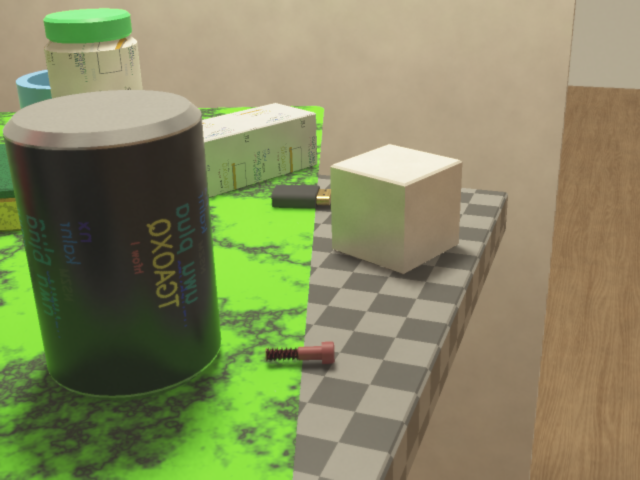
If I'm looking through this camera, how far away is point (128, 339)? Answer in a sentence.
Its depth is about 30.3 centimetres.
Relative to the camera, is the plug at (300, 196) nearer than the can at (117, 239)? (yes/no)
No
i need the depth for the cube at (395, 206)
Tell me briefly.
Looks like 40.5 centimetres.
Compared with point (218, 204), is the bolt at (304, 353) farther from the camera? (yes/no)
No
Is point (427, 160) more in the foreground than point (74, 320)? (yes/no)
No
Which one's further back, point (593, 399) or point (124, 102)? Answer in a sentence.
Point (593, 399) is further away.
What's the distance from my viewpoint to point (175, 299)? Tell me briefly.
30.7 centimetres or so.
